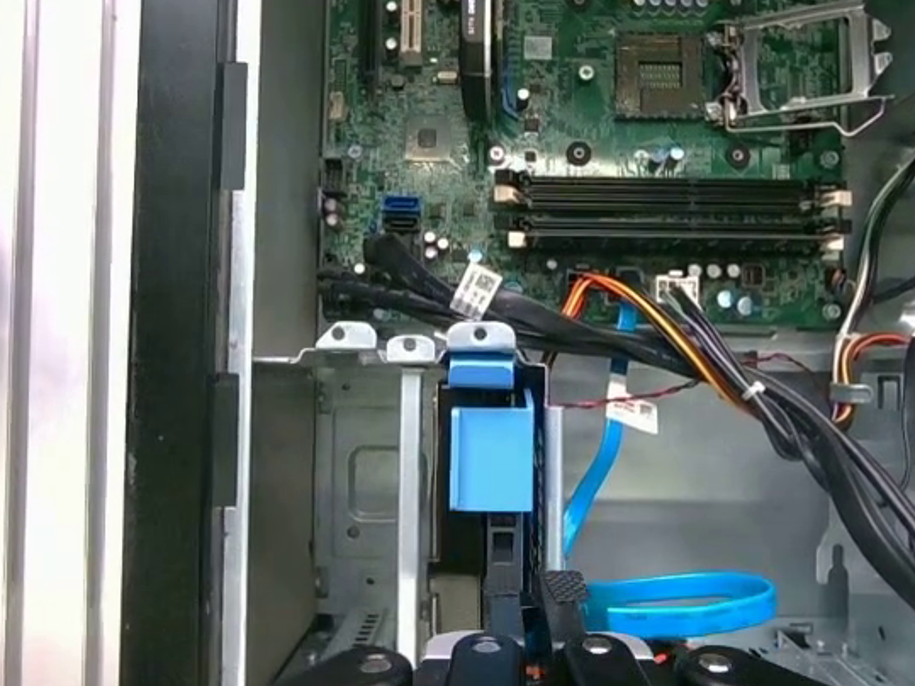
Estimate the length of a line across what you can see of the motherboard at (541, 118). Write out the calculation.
Real span ~ 24.0 cm
Edges: (325, 112), (840, 128)
Span in the image = sqrt((840 - 325)**2 + (128 - 112)**2) = 515 px
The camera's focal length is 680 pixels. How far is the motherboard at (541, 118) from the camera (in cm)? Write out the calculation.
Distance from the camera = focal length * real span / span in the image = 680 * 24.0 / 515 = 31.7 cm
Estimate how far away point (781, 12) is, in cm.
30.3
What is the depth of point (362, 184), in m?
0.315
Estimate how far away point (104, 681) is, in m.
0.327
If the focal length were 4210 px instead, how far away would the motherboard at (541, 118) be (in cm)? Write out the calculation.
Distance from the camera = focal length * real span / span in the image = 4210 * 24.0 / 515 = 196.2 cm
